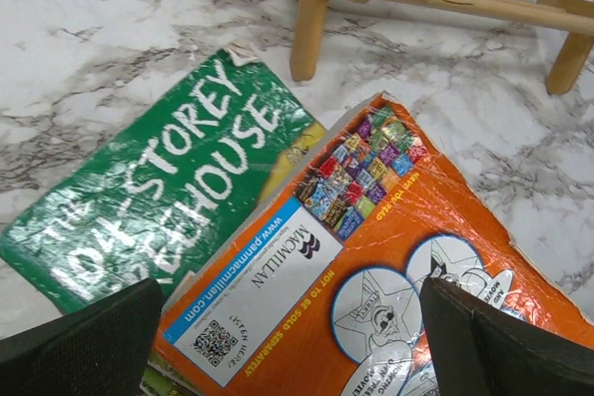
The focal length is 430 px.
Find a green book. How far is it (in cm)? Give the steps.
Position in the image: (132, 222)
Opposite edges: (49, 296), (284, 86)
Size in the image = sqrt((284 - 49)^2 + (296 - 86)^2) = 315 px
Actual size ≈ 12.5 cm
Depth = focal length * actual size / size in the image = 430 * 12.5 / 315 = 17.1 cm
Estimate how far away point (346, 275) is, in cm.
16.8
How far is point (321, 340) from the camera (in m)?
0.163
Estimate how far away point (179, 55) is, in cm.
32.9
